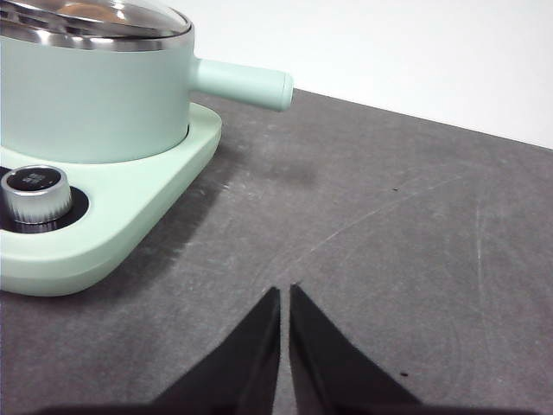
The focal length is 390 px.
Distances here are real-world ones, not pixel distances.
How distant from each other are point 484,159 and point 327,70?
0.297m

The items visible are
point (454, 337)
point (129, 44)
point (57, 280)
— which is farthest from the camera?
point (454, 337)

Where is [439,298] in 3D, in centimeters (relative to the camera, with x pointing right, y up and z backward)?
(12.5, -7.5, -31.5)

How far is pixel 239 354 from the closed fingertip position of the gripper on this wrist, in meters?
0.043

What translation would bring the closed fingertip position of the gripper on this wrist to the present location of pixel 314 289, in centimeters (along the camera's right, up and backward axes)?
(2.3, -3.4, -17.5)

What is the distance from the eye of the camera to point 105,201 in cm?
24.8

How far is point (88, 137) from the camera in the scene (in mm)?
269

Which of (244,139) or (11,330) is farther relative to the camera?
(244,139)

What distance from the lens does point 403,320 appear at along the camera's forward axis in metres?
0.289

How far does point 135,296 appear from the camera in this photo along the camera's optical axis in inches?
10.29

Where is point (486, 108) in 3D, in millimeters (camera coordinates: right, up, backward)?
(347, 167, -668)

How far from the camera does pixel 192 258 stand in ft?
0.990

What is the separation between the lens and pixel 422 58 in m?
0.647

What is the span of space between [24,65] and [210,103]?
1.141 feet

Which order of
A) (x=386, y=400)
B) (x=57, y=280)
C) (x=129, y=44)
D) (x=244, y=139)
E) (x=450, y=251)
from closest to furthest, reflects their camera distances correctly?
(x=386, y=400) → (x=57, y=280) → (x=129, y=44) → (x=450, y=251) → (x=244, y=139)

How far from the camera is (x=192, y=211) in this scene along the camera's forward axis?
1.148ft

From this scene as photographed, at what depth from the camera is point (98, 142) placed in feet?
0.896

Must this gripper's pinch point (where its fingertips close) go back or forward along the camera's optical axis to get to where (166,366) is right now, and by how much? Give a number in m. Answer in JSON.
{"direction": "forward", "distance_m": 0.102}

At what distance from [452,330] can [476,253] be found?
0.116 metres

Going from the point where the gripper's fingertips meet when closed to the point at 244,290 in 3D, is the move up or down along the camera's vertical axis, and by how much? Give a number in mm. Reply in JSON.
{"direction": "down", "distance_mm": 32}

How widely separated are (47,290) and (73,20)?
0.158 meters

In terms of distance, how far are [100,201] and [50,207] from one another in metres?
0.032

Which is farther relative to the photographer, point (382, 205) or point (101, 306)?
point (382, 205)

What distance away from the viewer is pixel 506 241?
0.404m

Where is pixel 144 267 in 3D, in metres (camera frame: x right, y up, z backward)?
(-0.101, -0.045, -0.285)

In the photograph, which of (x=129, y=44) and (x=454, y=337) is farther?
(x=454, y=337)

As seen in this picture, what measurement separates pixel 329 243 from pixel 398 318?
89 millimetres
